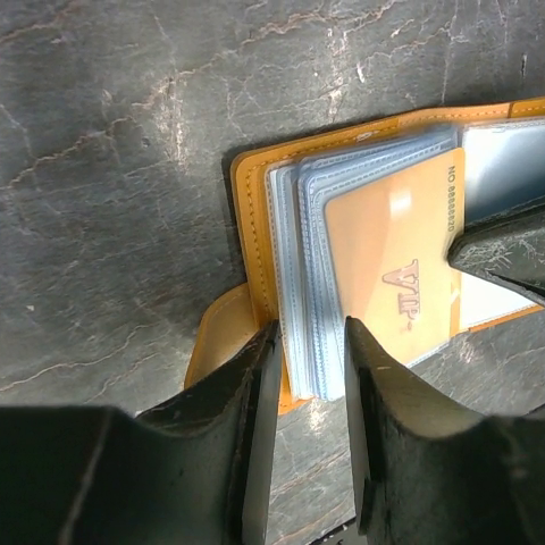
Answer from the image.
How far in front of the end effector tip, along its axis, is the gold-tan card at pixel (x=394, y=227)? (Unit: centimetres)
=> The forward offset of the gold-tan card at pixel (x=394, y=227) from the gripper's fingertips along the gripper's axis is 2.5 cm.
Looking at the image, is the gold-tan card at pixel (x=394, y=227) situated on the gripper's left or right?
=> Measured against the claw, the gold-tan card at pixel (x=394, y=227) lies right.
